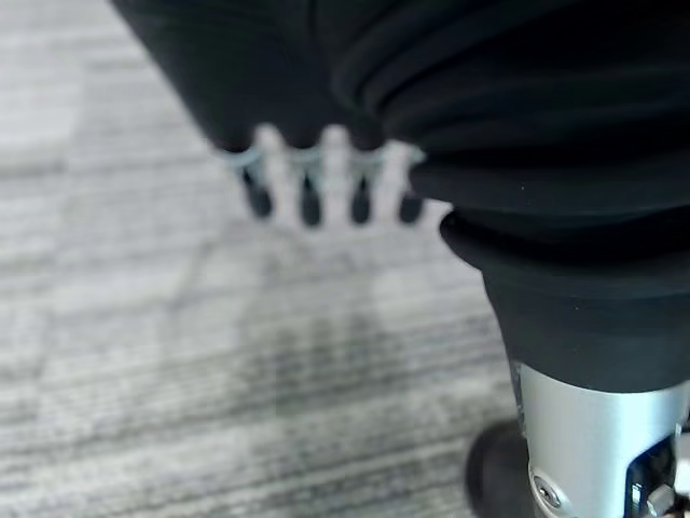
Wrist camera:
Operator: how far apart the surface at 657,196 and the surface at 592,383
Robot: 4.5 centimetres
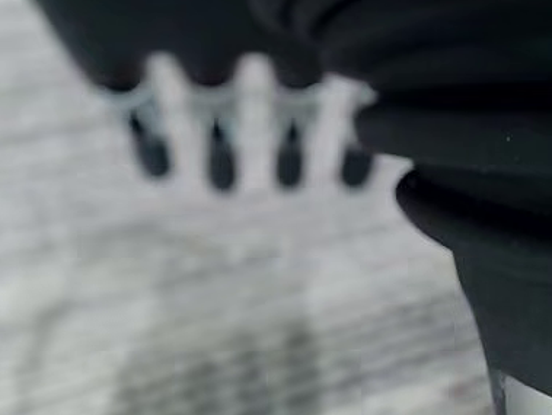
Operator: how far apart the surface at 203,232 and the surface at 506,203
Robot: 22.3 centimetres
